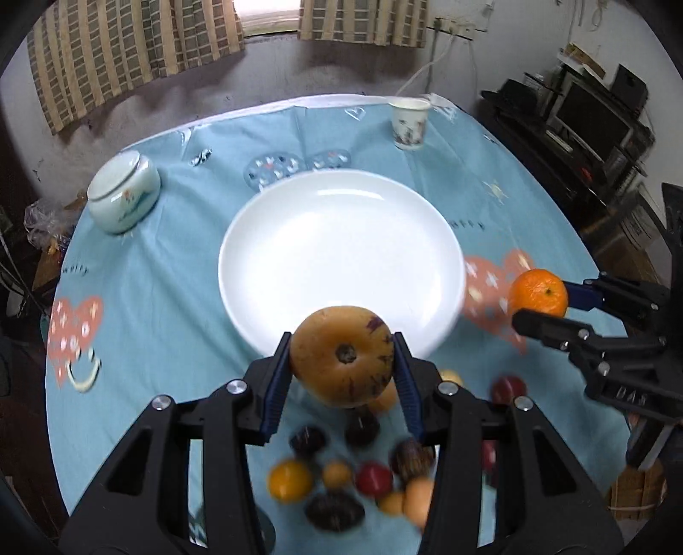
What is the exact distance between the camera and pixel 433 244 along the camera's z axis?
29.0cm

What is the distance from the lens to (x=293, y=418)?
203 mm

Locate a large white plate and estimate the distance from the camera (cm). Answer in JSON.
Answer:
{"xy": [341, 238], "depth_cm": 30.0}

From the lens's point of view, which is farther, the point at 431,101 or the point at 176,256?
the point at 431,101

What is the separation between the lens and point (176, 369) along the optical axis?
21.3cm

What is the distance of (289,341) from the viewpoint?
0.111 meters

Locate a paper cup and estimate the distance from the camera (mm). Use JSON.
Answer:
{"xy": [409, 124], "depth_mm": 373}

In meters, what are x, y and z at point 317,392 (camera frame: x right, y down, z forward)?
(-0.010, 0.049, 0.098)

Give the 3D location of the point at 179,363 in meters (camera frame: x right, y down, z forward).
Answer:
(-0.163, 0.094, 0.217)

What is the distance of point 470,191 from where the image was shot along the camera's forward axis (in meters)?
0.363

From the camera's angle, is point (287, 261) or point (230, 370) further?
point (287, 261)

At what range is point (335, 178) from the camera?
12.73 inches

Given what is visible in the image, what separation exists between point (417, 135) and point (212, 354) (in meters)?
0.436

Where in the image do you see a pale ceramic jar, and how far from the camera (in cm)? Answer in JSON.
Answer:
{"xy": [124, 197], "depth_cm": 26.2}

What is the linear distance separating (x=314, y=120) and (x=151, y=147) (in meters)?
0.364

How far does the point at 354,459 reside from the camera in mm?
186

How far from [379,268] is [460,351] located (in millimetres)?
124

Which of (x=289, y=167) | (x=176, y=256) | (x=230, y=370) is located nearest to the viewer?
(x=230, y=370)

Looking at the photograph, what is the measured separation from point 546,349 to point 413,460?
0.697 feet

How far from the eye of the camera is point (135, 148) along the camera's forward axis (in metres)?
0.421

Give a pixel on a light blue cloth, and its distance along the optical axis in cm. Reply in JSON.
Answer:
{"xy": [170, 299], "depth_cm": 25.0}
